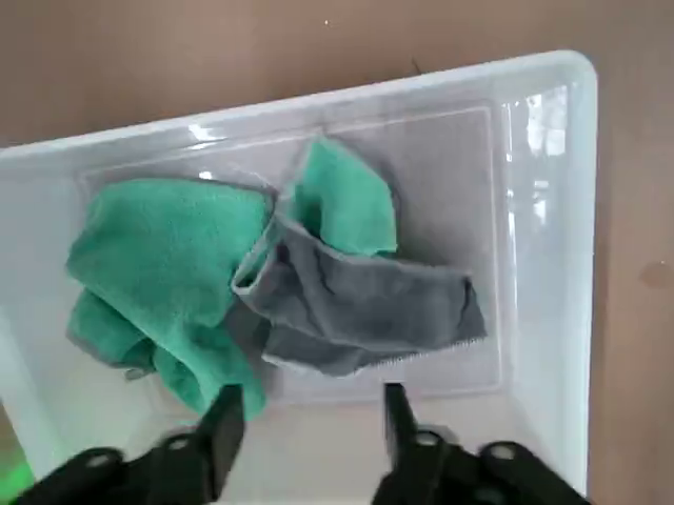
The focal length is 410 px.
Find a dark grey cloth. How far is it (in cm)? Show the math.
Position in the image: (344, 312)
Opposite edges: (236, 275), (456, 344)
Span in pixels = √((456 − 236)² + (344 − 275)²) = 231 px
Physical span ≈ 14.9 cm
Depth = focal length × physical span ÷ span in pixels = 410 × 14.9 ÷ 231 = 26.4 cm
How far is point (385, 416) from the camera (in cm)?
13.4
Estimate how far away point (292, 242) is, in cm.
25.4
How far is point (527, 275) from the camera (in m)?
0.288
